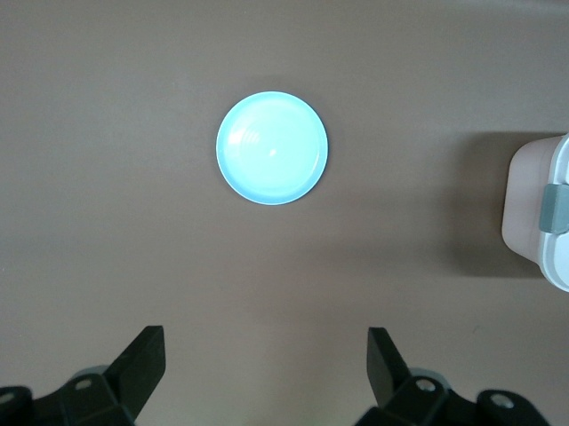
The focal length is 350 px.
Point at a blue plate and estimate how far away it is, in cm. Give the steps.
Position in the image: (273, 146)
Endpoints: (272, 91), (272, 205)
Size in pixels = 205 - 91 = 114 px
Physical size ~ 18.7 cm
Distance = focal length * physical size / size in pixels = 350 * 18.7 / 114 = 57.4 cm
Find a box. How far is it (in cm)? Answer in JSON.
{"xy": [541, 210], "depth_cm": 46.2}
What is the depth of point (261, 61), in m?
0.567
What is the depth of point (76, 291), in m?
0.636
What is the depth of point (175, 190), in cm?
60.3
